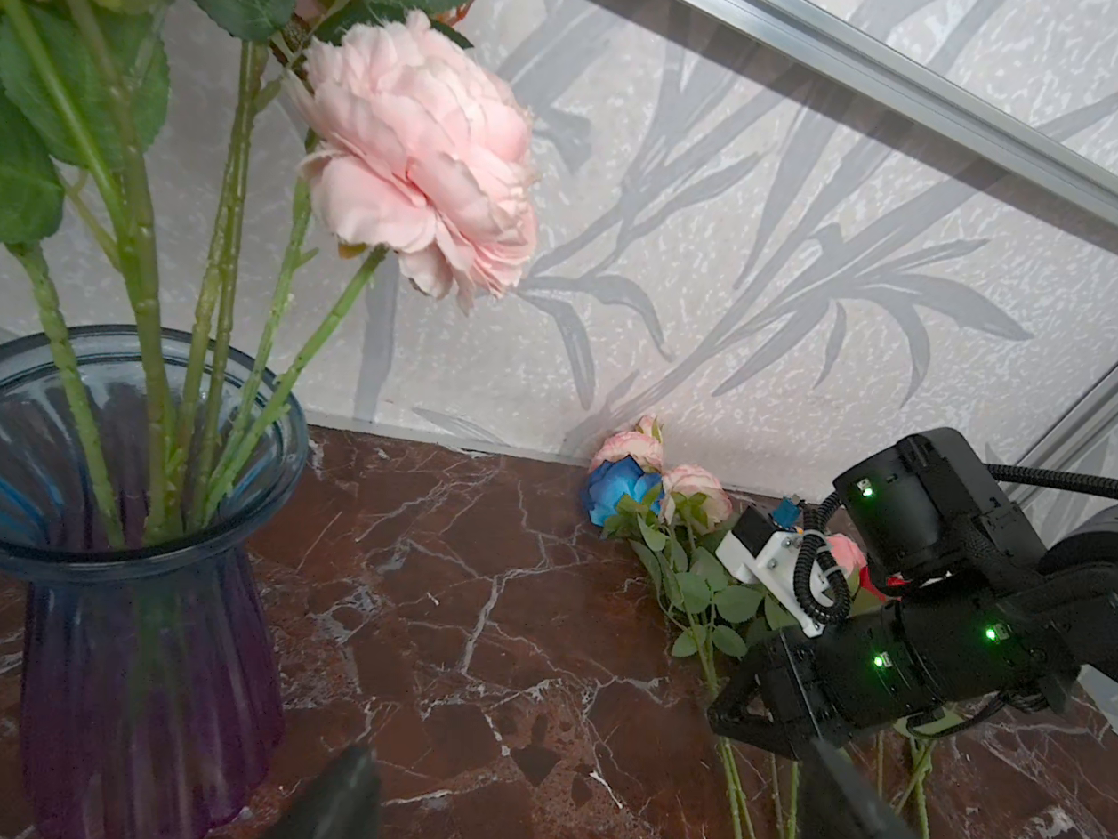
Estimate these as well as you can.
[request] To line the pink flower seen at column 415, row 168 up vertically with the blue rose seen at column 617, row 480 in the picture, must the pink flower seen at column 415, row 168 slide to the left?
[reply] no
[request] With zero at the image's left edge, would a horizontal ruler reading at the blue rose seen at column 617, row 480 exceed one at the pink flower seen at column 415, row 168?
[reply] yes
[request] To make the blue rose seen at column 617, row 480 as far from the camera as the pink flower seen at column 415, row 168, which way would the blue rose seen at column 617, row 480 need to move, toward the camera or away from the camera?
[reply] toward the camera
